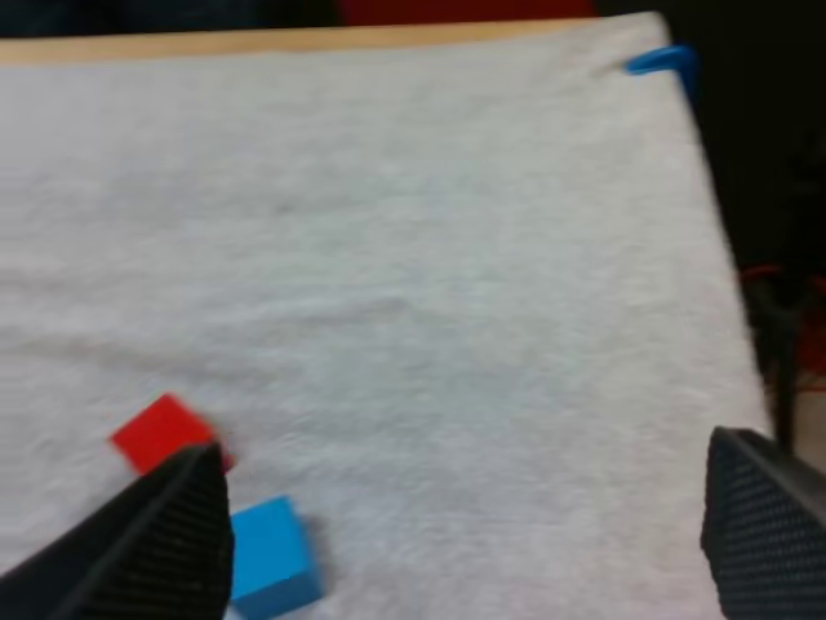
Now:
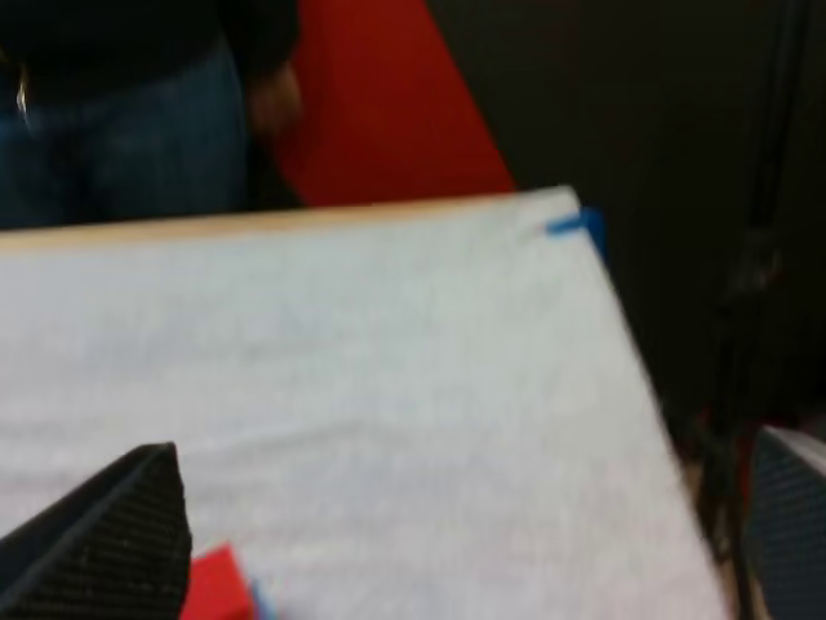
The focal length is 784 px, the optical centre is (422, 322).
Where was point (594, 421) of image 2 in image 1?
[668, 318]
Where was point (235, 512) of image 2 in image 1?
[260, 398]
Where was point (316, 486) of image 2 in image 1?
[349, 374]
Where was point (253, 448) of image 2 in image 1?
[280, 325]
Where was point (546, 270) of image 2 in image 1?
[624, 121]
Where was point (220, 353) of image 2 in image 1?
[244, 205]
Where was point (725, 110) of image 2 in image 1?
out of view
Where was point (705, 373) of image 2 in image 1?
[773, 223]
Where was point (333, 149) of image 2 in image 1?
out of view
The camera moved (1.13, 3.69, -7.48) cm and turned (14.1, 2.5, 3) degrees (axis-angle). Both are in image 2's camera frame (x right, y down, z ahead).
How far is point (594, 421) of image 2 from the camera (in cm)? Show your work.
Same point in image 1: (668, 318)
Lens distortion: small
With the camera's turn undone = (668, 318) rotated by (-14.1, -2.5, -3) degrees = (642, 501)
Parallax in y = 501 - 421 = 80 px
Pixels from centre = 501 - 322 = 179 px
Depth = (focal length * move down - pixels from centre * move ahead) / parallax = (784 * 3.69 - 179 * (-7.48)) / 80 = (2892.96 - (-1338.92)) / 80 = 4231.88 / 80 = 52.9 cm
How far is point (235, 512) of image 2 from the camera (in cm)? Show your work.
Same point in image 1: (260, 398)
Lens distortion: small
With the camera's turn undone = (260, 398) rotated by (-14.1, -2.5, -3) degrees = (223, 614)
Parallax in y = 614 - 512 = 102 px
Pixels from centre = 614 - 322 = 292 px
Depth = (focal length * move down - pixels from centre * move ahead) / parallax = (784 * 3.69 - 292 * (-7.48)) / 102 = (2892.96 - (-2184.16)) / 102 = 5077.12 / 102 = 49.8 cm
